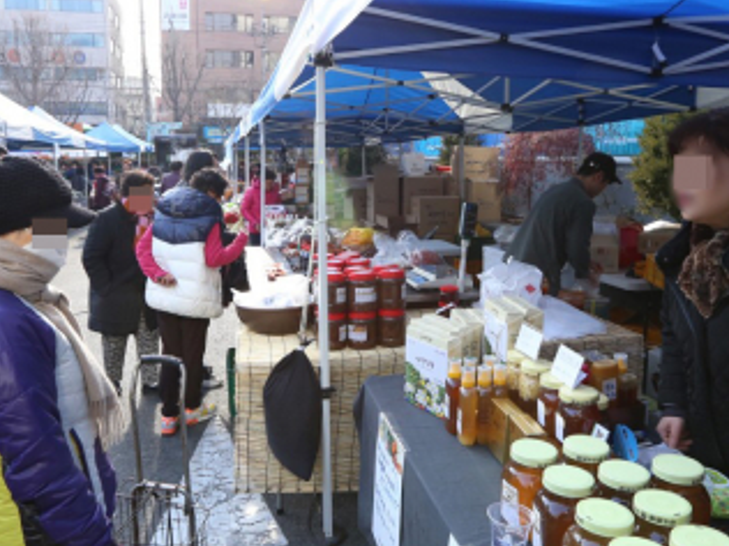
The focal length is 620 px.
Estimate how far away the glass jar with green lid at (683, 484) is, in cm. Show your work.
Endpoints: (651, 461), (711, 515)
True size ≈ 18.3 cm
Size in pixels = √((711 − 651)² + (515 − 461)²) = 81 px
Distance from the camera = focal length × true size ÷ size in pixels = 620 × 18.3 ÷ 81 = 140.1 cm
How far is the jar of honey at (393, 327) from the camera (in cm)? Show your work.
Endpoints: (391, 308), (391, 347)
True size ≈ 21.1 cm
Size in pixels = 347 − 308 = 39 px
Distance from the camera = focal length × true size ÷ size in pixels = 620 × 21.1 ÷ 39 = 335.4 cm
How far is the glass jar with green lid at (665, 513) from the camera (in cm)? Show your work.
Endpoints: (631, 509), (692, 509)
True size ≈ 12.4 cm
Size in pixels = 692 − 631 = 61 px
Distance from the camera = focal length × true size ÷ size in pixels = 620 × 12.4 ÷ 61 = 126.0 cm
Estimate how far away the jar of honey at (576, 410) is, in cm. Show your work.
Endpoints: (564, 386), (564, 439)
True size ≈ 15.5 cm
Size in pixels = 439 − 386 = 53 px
Distance from the camera = focal length × true size ÷ size in pixels = 620 × 15.5 ÷ 53 = 181.3 cm
